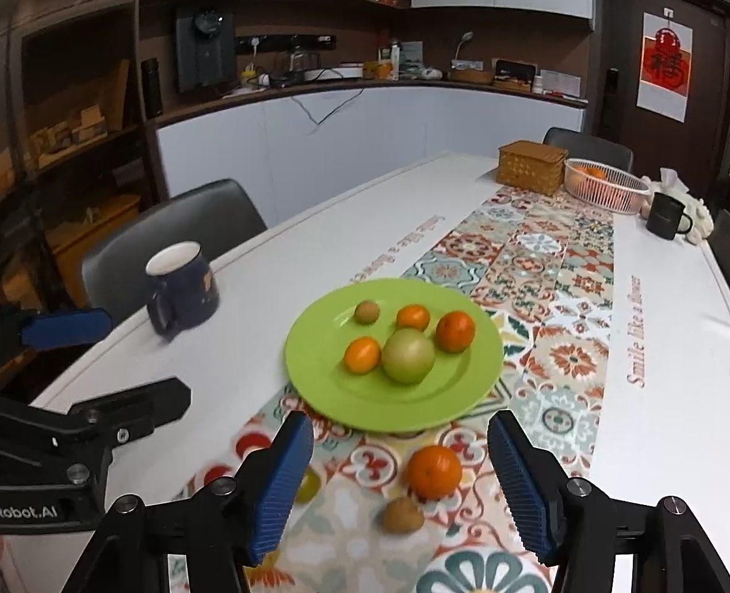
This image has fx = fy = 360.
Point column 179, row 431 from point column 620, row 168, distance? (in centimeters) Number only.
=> 142
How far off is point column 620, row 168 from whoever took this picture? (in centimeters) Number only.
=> 98
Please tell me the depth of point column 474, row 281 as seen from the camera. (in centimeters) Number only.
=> 47
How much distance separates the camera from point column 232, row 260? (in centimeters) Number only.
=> 56
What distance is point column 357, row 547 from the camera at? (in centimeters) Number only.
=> 21
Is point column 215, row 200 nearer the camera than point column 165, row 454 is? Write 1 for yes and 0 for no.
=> 0
